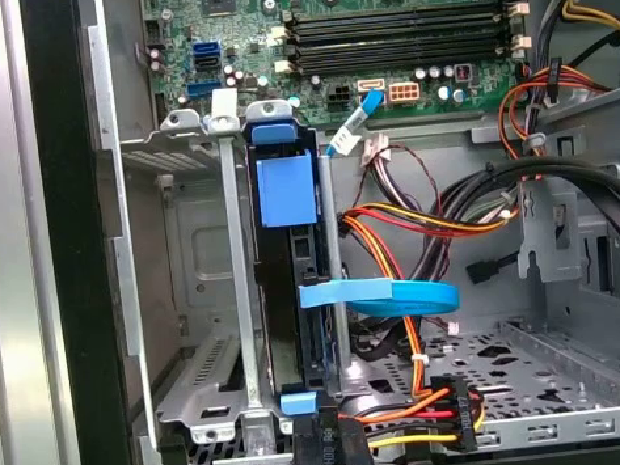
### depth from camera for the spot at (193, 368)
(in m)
0.274 metres

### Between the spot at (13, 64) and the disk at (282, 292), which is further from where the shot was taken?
the spot at (13, 64)

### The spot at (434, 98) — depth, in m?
0.338 metres

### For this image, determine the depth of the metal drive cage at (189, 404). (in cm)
22.1 centimetres

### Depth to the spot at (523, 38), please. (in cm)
32.0 centimetres

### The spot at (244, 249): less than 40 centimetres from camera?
yes

